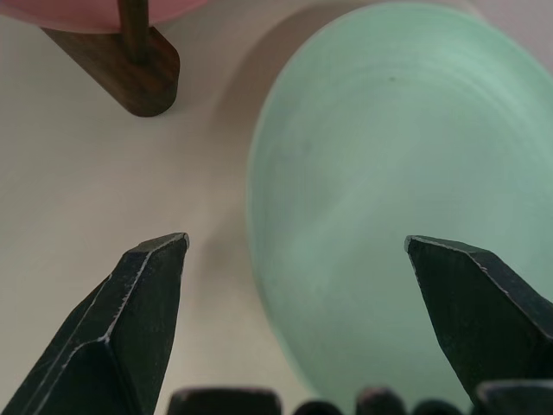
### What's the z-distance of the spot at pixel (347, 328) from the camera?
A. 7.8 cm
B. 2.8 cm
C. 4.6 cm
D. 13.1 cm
D.

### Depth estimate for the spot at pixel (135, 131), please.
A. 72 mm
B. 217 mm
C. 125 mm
C.

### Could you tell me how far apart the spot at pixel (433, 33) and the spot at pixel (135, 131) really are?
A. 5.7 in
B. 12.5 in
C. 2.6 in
A.

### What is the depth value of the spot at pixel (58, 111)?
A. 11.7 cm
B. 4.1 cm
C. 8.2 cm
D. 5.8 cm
A.

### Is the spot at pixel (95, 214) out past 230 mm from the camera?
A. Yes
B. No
B.

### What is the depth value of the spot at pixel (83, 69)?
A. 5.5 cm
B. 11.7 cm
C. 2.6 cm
B.

